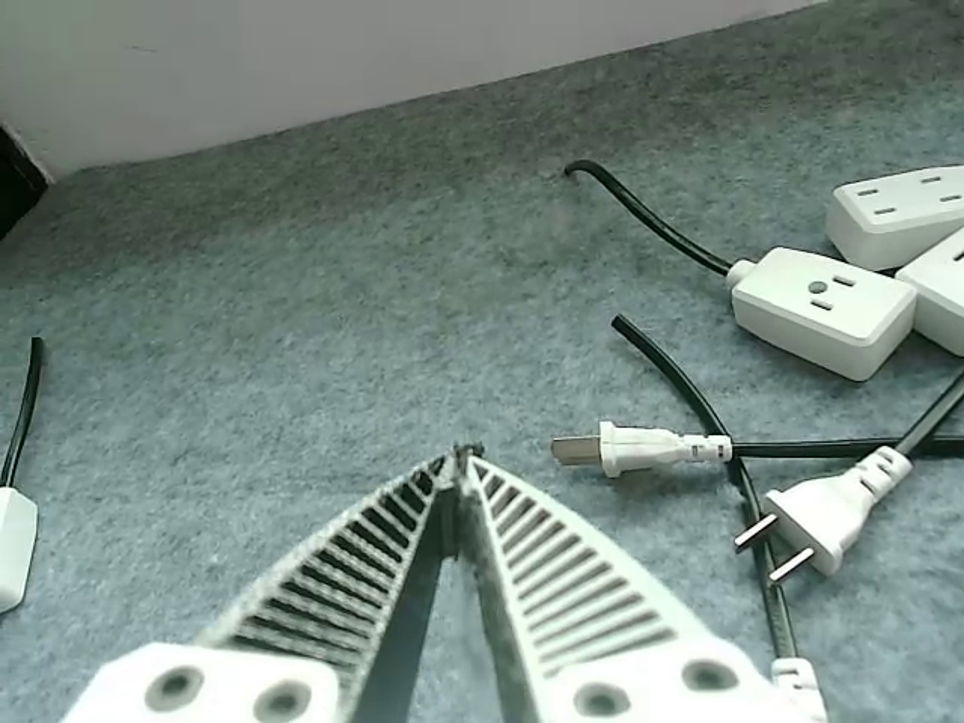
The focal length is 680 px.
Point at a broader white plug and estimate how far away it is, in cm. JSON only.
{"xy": [18, 512], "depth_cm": 27.6}
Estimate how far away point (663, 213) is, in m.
0.297
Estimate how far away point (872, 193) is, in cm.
23.6
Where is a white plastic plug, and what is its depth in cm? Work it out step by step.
Location: (838, 315)
Edge pixels: (802, 357), (833, 259)
Size in pixels = √((833 - 802)² + (357 - 259)²) = 103 px
Real size ≈ 3.4 cm
Depth = focal length · real size / size in pixels = 680 · 3.4 / 103 = 22.4 cm
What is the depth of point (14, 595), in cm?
25.4
